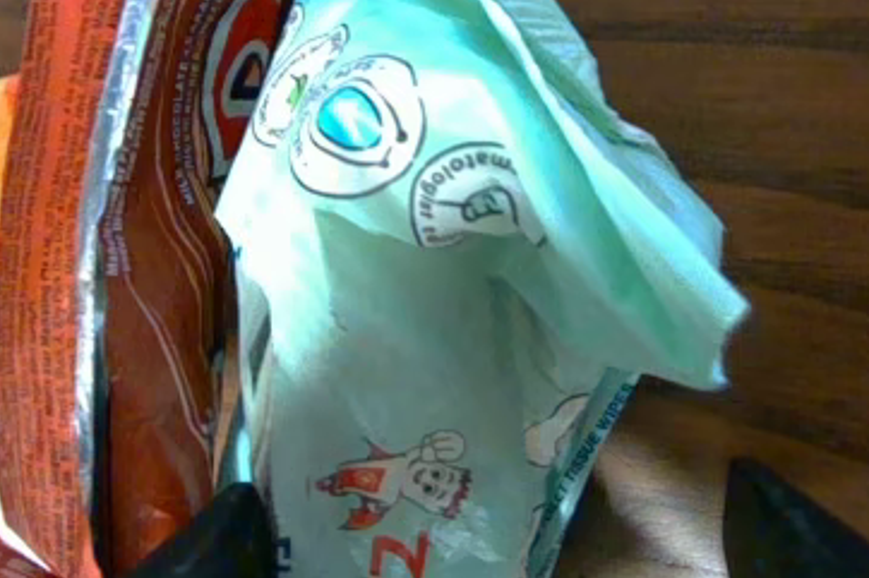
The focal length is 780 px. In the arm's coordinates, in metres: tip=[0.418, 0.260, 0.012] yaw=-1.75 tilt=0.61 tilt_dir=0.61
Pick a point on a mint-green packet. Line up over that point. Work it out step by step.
Mint-green packet: at (474, 233)
Going straight down, the gripper lands at: (473, 543)
Error right in the picture ≈ 0.009 m
Error up in the picture ≈ 0.037 m
Picture right, in the arm's axes = (cos(yaw), sin(yaw)) = (cos(-1.75), sin(-1.75)) = (-0.178, -0.984)
Picture up, in the arm's axes = (-sin(yaw), cos(yaw)) = (0.984, -0.178)
Move = error right × picture right + error up × picture up = 0.009 × (-0.178, -0.984) + 0.037 × (0.984, -0.178) = (0.035, -0.015) m
Goal = tip + move = (0.418, 0.260) + (0.035, -0.015) = (0.453, 0.245) m
Distance to move = √(0.035² + (-0.015)²) = 0.038 m
Lined up before moving (within 0.02 m)? 0.038 ≥ 0.02, so no
